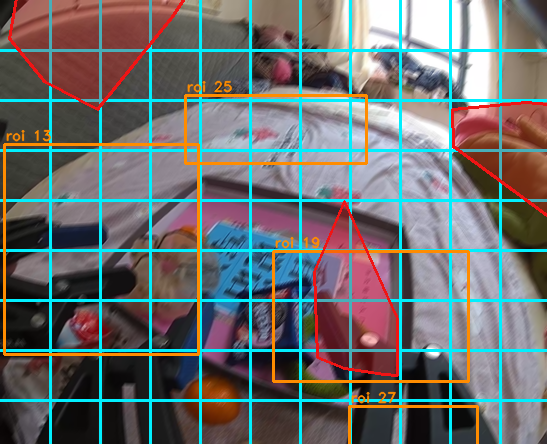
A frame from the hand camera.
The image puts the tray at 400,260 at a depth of 234 millimeters.
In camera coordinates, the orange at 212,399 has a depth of 110 millimeters.
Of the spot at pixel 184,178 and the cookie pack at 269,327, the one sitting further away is the spot at pixel 184,178.
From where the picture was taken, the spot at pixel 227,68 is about 1146 millimeters away.
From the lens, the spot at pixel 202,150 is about 469 millimeters away.
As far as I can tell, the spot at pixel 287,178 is 389 millimeters from the camera.
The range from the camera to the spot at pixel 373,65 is 1855 millimeters.
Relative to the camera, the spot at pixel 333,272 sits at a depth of 235 millimeters.
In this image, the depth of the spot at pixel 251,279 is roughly 224 millimeters.
